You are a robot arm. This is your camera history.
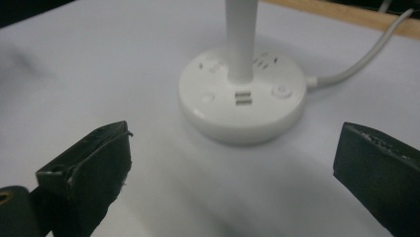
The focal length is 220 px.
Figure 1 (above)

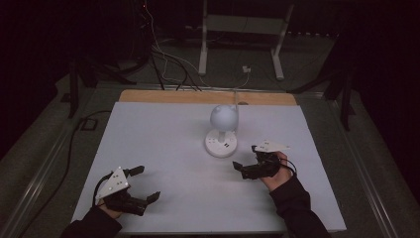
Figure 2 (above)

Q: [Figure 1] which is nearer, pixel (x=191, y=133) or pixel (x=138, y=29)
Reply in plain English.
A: Pixel (x=191, y=133) is closest.
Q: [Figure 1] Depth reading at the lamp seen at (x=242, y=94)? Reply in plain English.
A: About 7.1 inches from the camera.
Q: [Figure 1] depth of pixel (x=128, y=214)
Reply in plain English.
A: Close to 6.2 inches.
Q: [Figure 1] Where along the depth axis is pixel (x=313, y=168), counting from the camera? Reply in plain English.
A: That's 6.6 inches.
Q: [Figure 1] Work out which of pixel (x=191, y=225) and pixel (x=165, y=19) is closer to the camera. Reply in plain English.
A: Pixel (x=191, y=225) is closest.
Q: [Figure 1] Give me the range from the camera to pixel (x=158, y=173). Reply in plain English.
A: Looks like 6.9 inches.
